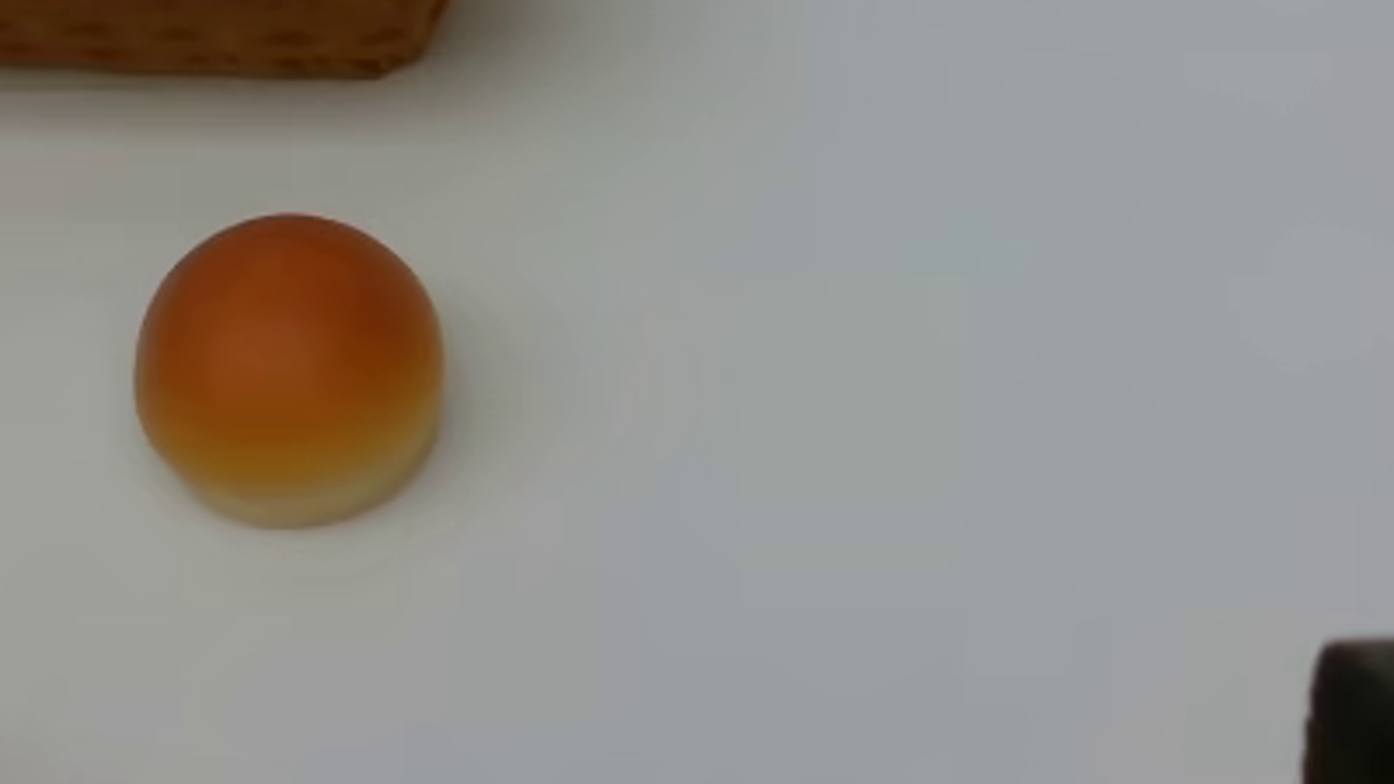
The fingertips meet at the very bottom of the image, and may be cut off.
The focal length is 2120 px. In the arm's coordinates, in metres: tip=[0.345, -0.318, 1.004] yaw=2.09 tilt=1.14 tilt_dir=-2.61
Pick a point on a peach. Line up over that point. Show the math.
Peach: at (287, 367)
Spot straight below the gripper: below the picture
Error right in the picture ≈ -0.044 m
Error up in the picture ≈ 0.195 m
Picture right, in the arm's axes = (cos(yaw), sin(yaw)) = (cos(2.09), sin(2.09)) = (-0.496, 0.868)
Picture up, in the arm's axes = (-sin(yaw), cos(yaw)) = (-0.868, -0.496)
Move = error right × picture right + error up × picture up = -0.044 × (-0.496, 0.868) + 0.195 × (-0.868, -0.496) = (-0.147, -0.135) m
New position = tip + move = (0.345, -0.318) + (-0.147, -0.135) = (0.198, -0.453) m
Distance to move = √((-0.147)² + (-0.135)²) = 0.200 m
Lined up to begin with (within 0.02 m)? 0.200 ≥ 0.02, so no
